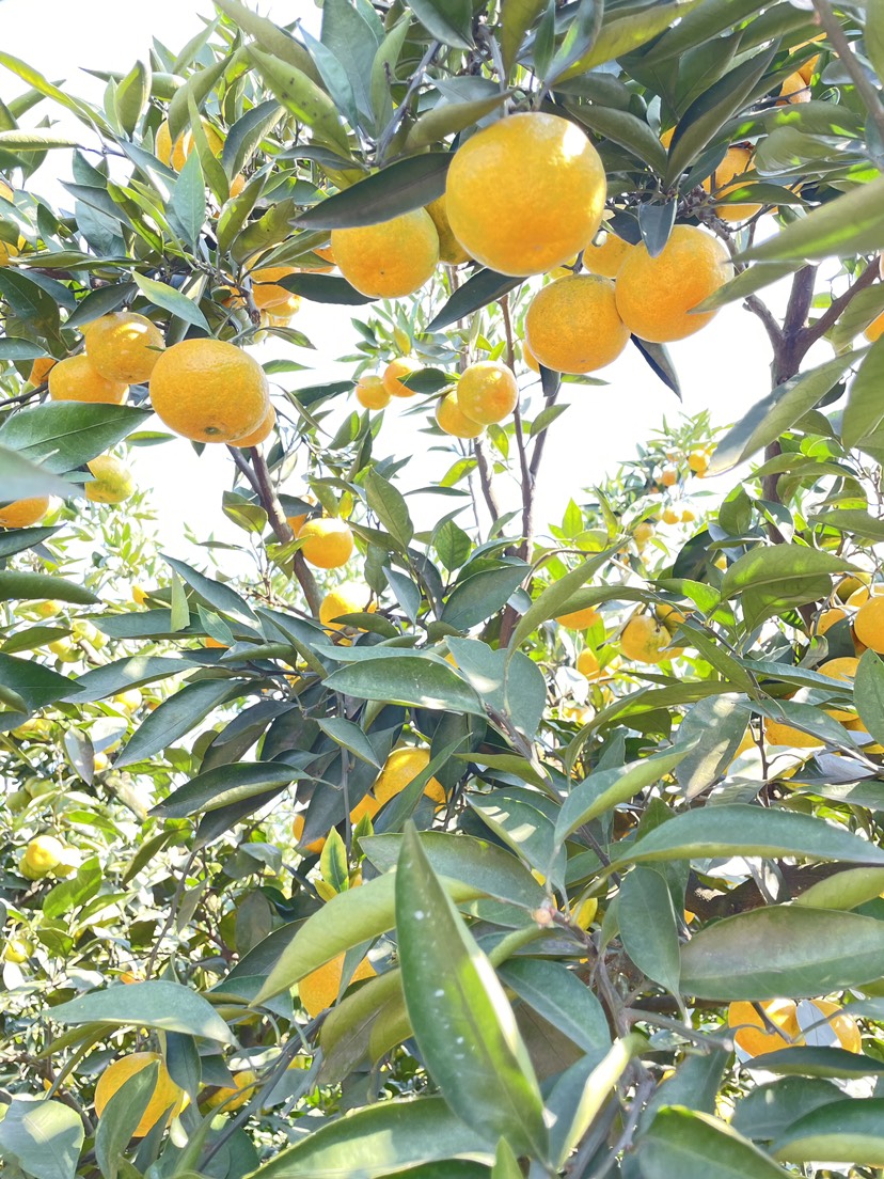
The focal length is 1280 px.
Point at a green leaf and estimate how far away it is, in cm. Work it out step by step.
Position in the image: (462, 1012)
Edges: (406, 829), (519, 1152)
Span in the image = √((519 - 406)² + (1152 - 829)²) = 342 px
True span ≈ 9.3 cm
Distance from the camera = focal length · true span / span in the image = 1280 · 9.3 / 342 = 34.8 cm
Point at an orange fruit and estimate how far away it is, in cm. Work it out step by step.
Position in the image: (525, 193)
Edges: (472, 256), (580, 128)
Span in the image = √((580 - 472)² + (256 - 128)²) = 167 px
True span ≈ 6.6 cm
Distance from the camera = focal length · true span / span in the image = 1280 · 6.6 / 167 = 50.6 cm
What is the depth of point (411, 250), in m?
0.595
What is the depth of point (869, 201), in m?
0.349
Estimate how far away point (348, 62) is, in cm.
55.6
